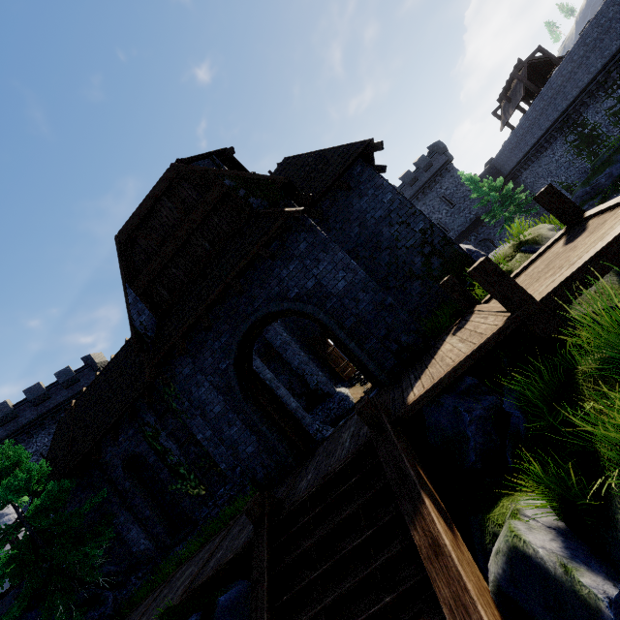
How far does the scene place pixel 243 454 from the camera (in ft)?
29.2

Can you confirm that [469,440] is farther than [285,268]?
No

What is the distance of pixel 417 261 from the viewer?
34.6 ft

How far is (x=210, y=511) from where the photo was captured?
1229 cm

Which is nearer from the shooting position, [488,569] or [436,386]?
[488,569]

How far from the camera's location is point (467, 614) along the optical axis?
291cm

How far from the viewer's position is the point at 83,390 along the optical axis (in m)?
16.6

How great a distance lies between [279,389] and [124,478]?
819 centimetres

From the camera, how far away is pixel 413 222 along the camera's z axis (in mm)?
10578

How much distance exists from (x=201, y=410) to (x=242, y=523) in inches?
126

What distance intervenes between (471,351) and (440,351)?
1802 millimetres

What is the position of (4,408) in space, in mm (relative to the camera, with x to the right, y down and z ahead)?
(-26636, 8569, 27016)

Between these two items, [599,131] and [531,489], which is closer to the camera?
[531,489]

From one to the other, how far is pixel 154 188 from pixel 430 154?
132ft

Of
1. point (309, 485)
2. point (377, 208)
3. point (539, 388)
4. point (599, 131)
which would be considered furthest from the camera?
point (599, 131)

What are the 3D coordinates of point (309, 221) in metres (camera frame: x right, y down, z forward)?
(-0.01, -2.39, 8.34)

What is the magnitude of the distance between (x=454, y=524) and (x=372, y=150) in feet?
34.1

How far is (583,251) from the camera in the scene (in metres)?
5.31

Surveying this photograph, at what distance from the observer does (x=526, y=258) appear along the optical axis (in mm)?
8352

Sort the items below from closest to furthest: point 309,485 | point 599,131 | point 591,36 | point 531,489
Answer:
1. point 531,489
2. point 309,485
3. point 591,36
4. point 599,131

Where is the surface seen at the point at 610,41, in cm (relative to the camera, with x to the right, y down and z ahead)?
(1972, -1763, 2033)

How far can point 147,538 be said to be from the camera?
13.2m

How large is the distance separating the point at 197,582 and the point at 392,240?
34.8 feet
